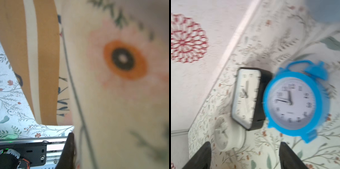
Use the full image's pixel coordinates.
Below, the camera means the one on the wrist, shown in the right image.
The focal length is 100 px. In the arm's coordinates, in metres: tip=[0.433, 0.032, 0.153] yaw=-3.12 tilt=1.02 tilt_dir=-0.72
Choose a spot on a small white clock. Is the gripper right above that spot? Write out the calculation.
Small white clock: at (226, 136)
Going straight down, the gripper lands at: (298, 131)
Error right in the image ≈ -0.212 m
Error up in the image ≈ -0.047 m
Image right, in the arm's axes = (cos(yaw), sin(yaw)) = (cos(-3.12), sin(-3.12)) = (-1.000, -0.022)
Image up, in the arm's axes = (-sin(yaw), cos(yaw)) = (0.022, -1.000)
Move = error right * image right + error up * image up = -0.212 * (-1.000, -0.022) + (-0.047) * (0.022, -1.000) = (0.211, 0.052) m
Target = tip + move = (0.433, 0.032) + (0.211, 0.052) = (0.644, 0.084) m
Length of the move = sqrt(0.211^2 + 0.052^2) = 0.217 m
Lined up (within 0.02 m)? 0.217 >= 0.02, so no
